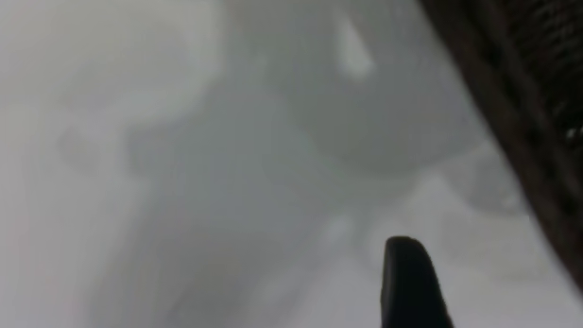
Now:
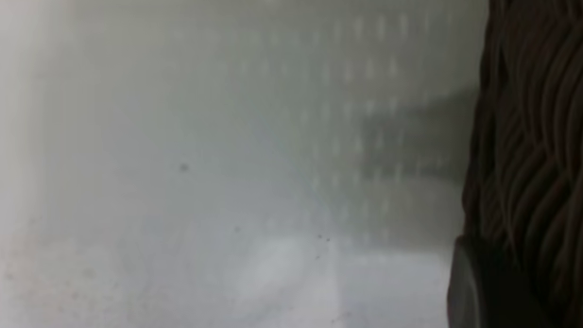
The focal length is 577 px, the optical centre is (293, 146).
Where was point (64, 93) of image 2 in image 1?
out of view
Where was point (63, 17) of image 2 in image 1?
out of view
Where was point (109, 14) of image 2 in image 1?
out of view
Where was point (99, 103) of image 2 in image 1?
out of view
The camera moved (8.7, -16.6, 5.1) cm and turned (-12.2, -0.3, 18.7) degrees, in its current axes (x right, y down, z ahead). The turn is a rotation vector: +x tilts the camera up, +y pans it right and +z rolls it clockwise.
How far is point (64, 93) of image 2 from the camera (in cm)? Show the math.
Same point in image 1: out of view, so can't triangulate
Depth by eye: about 15.4 cm
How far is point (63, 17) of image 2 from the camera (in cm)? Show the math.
Same point in image 1: out of view, so can't triangulate
Depth by eye: about 14.7 cm
